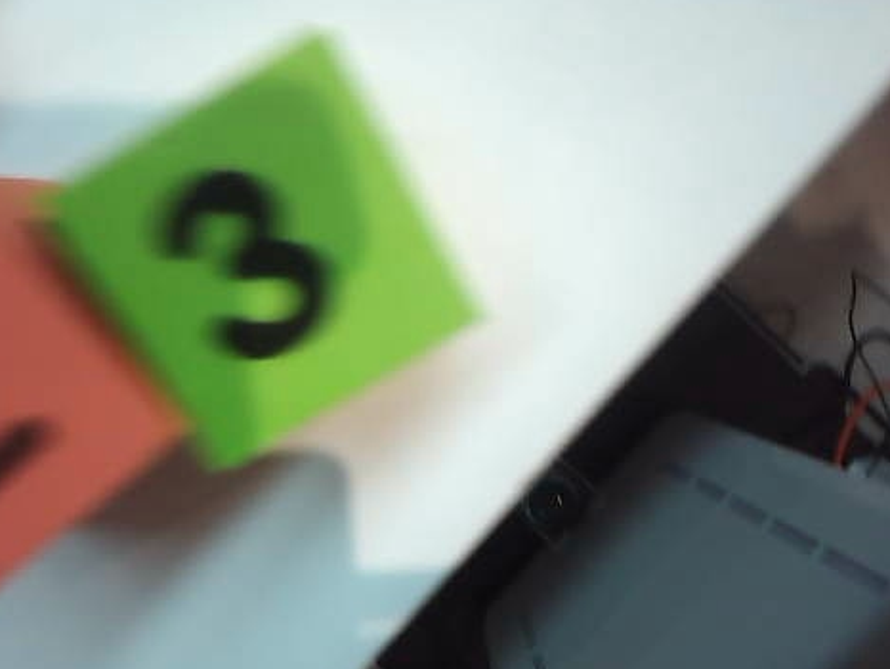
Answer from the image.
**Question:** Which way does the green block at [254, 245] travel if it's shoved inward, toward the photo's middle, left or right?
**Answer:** right

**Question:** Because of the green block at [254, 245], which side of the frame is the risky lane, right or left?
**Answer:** left

